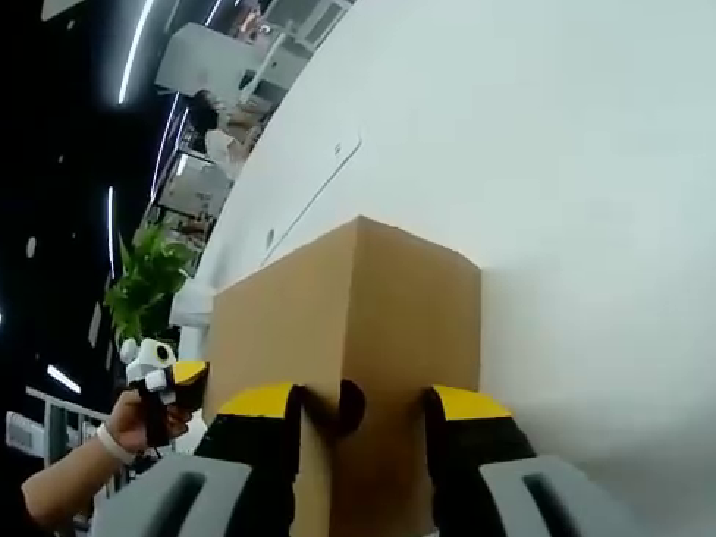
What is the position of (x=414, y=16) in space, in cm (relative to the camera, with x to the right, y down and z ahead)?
(8.2, -34.6, 31.8)

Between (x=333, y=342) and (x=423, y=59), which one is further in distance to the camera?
(x=423, y=59)

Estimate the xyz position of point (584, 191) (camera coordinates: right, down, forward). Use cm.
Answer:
(12.2, -3.9, 12.9)

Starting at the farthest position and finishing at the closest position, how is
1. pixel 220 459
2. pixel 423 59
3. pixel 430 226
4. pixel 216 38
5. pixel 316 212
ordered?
pixel 216 38 → pixel 316 212 → pixel 423 59 → pixel 430 226 → pixel 220 459

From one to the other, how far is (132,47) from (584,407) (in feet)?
15.515

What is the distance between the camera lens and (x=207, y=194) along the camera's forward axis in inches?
208.17

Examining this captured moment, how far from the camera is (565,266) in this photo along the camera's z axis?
0.133m

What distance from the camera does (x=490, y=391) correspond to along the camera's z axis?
15.1cm

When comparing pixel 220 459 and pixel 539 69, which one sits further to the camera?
pixel 539 69

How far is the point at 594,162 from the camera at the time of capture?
4.88 inches

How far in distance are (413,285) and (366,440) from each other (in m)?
0.064

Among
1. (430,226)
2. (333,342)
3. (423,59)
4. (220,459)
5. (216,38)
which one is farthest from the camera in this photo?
(216,38)

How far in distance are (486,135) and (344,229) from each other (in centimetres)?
14.6

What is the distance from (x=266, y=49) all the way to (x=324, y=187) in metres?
5.349

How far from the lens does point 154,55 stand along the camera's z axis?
3280 mm

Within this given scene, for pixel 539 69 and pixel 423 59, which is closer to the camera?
pixel 539 69

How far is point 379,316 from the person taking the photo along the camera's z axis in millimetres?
112

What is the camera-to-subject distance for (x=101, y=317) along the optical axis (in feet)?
13.150

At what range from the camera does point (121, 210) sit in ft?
14.290

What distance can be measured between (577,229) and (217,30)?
5.938 meters

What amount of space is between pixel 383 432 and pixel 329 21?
2492 millimetres

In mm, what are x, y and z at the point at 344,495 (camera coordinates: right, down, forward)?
(-4, 80, 87)

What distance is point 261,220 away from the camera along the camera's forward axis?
0.606 meters
